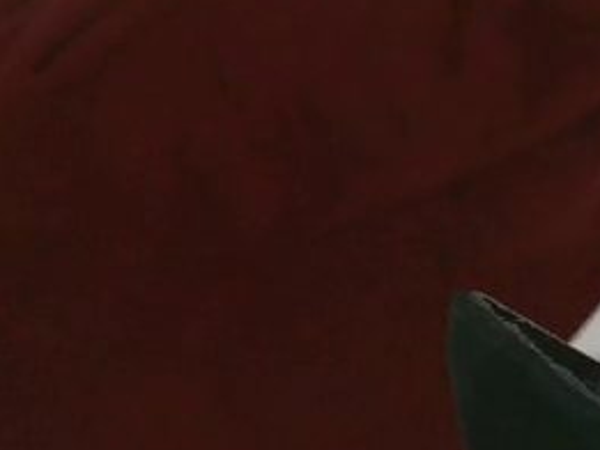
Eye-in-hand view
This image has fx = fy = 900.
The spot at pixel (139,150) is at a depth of 29 cm.
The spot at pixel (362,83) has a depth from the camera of 29 cm.
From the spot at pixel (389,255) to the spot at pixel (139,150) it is 10 cm.
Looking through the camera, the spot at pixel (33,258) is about 30 cm away.
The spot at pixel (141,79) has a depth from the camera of 28 cm.
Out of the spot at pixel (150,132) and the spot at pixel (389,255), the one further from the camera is the spot at pixel (389,255).
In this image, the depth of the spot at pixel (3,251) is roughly 29 cm.
